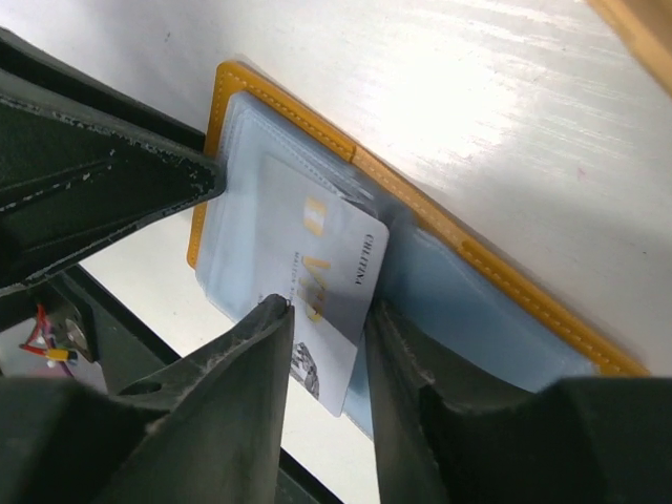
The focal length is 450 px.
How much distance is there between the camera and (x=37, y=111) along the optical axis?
0.122 m

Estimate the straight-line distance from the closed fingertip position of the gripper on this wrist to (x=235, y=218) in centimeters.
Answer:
5.2

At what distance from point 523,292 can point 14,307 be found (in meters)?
0.422

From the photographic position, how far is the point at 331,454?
226 millimetres

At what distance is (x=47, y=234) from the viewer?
14.3 cm

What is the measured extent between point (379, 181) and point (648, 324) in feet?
0.259

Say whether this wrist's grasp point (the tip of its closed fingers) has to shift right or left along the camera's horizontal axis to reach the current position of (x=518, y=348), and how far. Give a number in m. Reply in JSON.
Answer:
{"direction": "right", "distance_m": 0.053}

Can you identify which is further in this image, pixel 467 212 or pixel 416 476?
pixel 467 212

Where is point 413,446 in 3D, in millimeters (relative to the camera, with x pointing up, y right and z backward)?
(-35, 14, -80)

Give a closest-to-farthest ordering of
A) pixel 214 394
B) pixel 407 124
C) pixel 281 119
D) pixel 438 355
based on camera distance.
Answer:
pixel 214 394 < pixel 438 355 < pixel 407 124 < pixel 281 119

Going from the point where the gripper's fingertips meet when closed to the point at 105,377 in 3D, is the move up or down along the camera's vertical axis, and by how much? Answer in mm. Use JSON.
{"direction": "down", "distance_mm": 97}

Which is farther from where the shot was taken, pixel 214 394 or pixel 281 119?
pixel 281 119

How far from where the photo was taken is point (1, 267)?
13.7 centimetres

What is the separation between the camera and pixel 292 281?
0.164 metres

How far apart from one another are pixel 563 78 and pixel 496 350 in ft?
0.238

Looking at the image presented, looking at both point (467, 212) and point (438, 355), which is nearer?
point (438, 355)

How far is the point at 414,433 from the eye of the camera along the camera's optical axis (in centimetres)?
8.0

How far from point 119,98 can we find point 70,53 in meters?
0.092

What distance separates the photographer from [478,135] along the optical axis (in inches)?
4.55

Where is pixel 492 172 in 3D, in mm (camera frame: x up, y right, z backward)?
(21, 41, -117)

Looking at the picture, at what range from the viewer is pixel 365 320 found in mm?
146

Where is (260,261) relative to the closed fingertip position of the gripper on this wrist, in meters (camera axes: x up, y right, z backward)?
(0.014, -0.026, -0.023)

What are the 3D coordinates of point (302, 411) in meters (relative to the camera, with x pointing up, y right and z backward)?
(-0.079, -0.016, -0.225)

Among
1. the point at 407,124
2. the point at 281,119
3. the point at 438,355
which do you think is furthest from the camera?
the point at 281,119

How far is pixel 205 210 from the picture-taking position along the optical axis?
0.647 feet

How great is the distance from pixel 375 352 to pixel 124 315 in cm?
26.0
